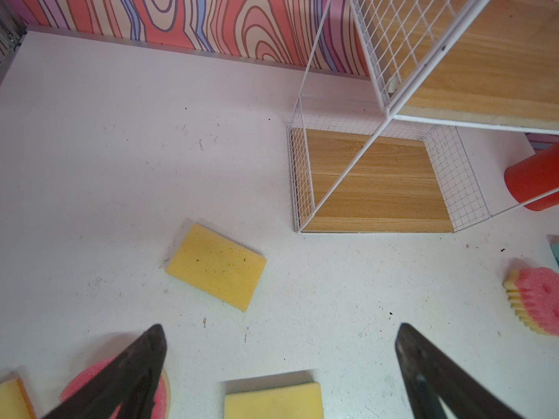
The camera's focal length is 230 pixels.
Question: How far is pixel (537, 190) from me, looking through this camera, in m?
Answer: 0.462 m.

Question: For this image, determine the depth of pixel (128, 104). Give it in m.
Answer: 0.400 m.

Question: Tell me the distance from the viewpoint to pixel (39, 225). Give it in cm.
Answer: 30.6 cm.

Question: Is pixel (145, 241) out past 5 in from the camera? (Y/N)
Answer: Y.

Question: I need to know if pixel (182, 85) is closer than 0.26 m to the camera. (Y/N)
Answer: N.

